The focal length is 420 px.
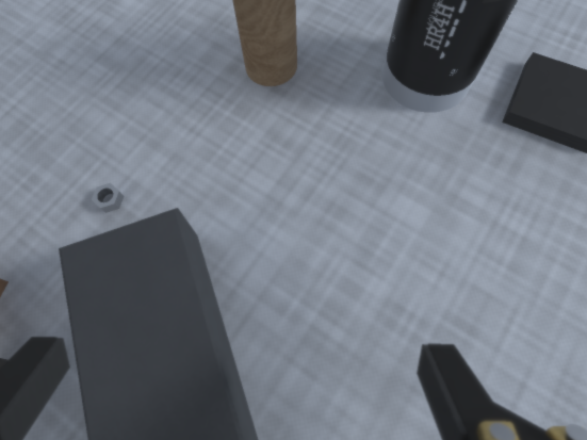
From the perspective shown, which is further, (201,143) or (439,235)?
(201,143)

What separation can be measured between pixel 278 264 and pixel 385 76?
0.412 ft

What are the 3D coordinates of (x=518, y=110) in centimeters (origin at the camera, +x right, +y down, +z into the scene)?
(12.0, -5.9, 22.6)

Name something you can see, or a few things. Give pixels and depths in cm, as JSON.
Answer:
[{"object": "block", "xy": [155, 351], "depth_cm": 15.7}, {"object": "cylinder", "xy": [265, 16], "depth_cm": 20.0}, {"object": "tile", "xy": [560, 102], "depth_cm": 22.7}, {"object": "nut", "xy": [103, 193], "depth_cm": 22.2}]

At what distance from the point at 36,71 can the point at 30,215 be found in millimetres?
99

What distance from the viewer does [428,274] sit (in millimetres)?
205

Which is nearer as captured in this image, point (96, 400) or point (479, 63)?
point (96, 400)

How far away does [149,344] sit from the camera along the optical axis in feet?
0.52

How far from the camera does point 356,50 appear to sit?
257 millimetres

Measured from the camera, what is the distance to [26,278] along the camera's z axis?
20.9 cm

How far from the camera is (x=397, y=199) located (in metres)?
0.22

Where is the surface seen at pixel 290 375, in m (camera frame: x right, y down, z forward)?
(-0.001, 0.069, 0.189)

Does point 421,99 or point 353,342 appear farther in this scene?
point 421,99

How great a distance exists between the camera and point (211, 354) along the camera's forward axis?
156 millimetres

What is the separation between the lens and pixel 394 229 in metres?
0.21

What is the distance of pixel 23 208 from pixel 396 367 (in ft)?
0.68

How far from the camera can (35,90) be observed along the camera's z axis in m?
0.25
